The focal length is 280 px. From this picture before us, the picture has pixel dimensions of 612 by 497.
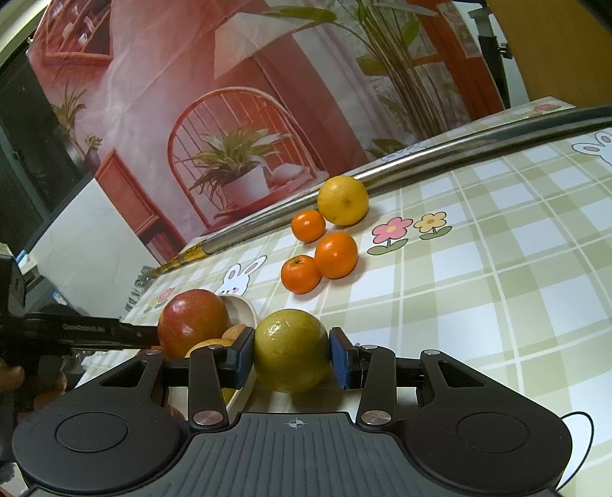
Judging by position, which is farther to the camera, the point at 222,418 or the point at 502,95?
the point at 502,95

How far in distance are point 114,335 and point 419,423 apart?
24.6 cm

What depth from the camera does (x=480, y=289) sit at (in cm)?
16.5

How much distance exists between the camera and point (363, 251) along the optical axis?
0.29 meters

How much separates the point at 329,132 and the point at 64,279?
1720 mm

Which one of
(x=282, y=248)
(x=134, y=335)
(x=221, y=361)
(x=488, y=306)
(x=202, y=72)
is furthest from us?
(x=202, y=72)

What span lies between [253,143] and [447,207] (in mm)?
644

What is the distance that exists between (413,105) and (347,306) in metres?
0.63

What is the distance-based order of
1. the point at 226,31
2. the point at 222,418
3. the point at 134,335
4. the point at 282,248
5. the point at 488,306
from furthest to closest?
the point at 226,31
the point at 282,248
the point at 134,335
the point at 488,306
the point at 222,418

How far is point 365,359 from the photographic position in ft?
0.36

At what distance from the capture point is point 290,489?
42mm

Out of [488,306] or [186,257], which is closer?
[488,306]

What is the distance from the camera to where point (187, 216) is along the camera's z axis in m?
0.97

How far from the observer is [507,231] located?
0.606ft

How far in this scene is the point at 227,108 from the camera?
0.70 m

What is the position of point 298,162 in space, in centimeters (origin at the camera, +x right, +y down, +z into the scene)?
(0.9, -29.7, 77.5)

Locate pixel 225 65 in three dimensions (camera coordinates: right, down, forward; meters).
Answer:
(-0.189, -0.548, 0.621)

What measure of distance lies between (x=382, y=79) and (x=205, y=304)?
66.8cm

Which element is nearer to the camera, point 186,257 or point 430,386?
point 430,386

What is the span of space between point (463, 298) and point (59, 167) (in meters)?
2.28

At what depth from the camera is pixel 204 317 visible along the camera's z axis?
0.25 m

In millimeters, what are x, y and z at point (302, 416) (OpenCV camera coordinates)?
(2, 37, 65)

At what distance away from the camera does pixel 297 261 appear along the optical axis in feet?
0.91
